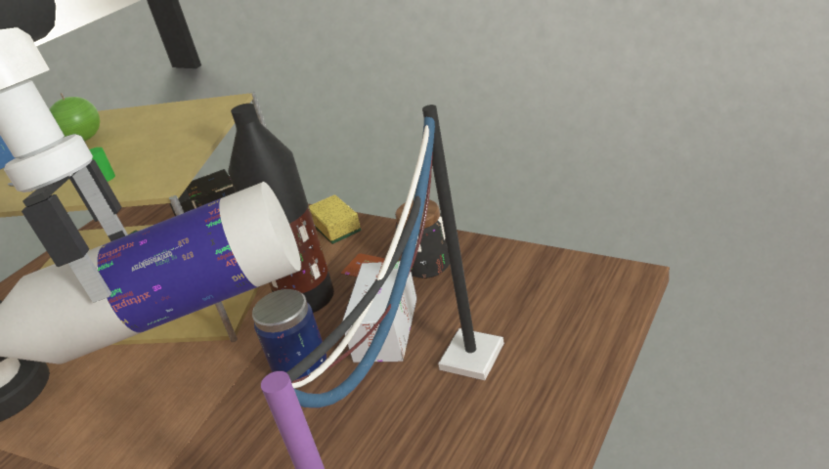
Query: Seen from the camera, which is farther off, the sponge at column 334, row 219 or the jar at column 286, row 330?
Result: The sponge.
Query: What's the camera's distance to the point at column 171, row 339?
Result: About 1.01 metres.
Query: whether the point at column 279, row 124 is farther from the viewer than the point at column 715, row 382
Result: Yes.
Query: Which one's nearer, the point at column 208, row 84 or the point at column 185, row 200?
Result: The point at column 185, row 200.
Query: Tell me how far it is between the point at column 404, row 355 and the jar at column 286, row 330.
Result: About 0.16 metres.
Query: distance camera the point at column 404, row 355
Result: About 0.91 metres.
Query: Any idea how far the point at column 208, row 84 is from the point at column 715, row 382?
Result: About 3.15 metres.
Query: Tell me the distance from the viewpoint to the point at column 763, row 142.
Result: About 2.38 metres.
